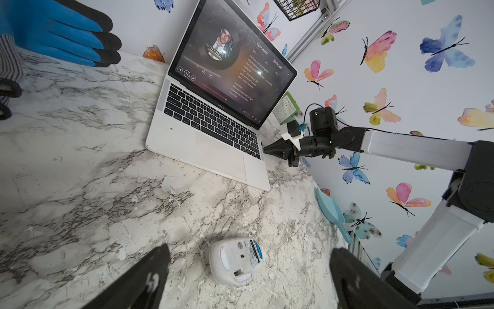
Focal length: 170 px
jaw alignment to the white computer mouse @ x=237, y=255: Left 1 in and down 6 in.
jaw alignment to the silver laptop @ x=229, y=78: Left 2 in and up 2 in.
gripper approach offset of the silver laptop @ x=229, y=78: 17 in.
